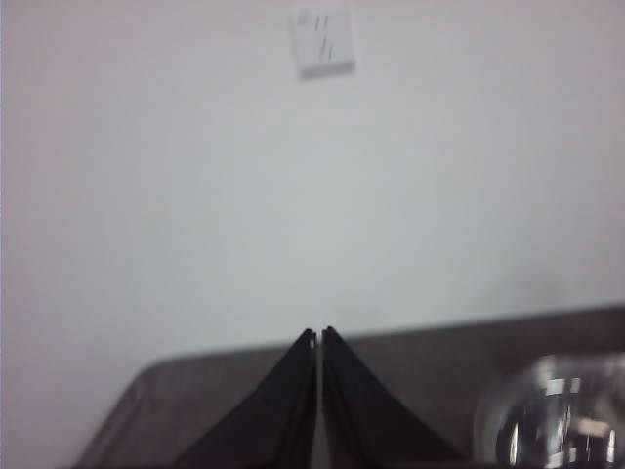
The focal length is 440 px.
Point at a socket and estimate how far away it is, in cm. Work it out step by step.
Position in the image: (322, 41)
Edges: (291, 44), (353, 37)
Size in pixels = √((353 - 291)² + (44 - 37)²) = 62 px
True size ≈ 10.1 cm
Distance = focal length · true size / size in pixels = 440 · 10.1 / 62 = 71.7 cm
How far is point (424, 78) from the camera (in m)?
0.728
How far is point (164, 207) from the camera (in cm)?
75.7
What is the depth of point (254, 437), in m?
0.074
